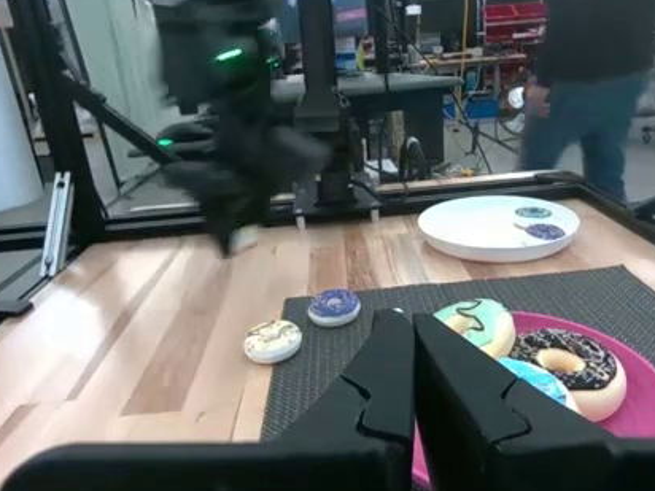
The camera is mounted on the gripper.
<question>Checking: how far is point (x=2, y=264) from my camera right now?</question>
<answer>732 millimeters</answer>
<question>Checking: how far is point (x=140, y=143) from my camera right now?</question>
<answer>741 millimeters</answer>
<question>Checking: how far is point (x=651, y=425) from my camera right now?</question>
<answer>294 millimeters</answer>
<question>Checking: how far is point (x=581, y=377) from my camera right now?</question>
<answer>316 millimeters</answer>
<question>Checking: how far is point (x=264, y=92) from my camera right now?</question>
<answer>481 millimeters</answer>
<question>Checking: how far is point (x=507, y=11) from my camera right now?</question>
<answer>3063 millimeters</answer>
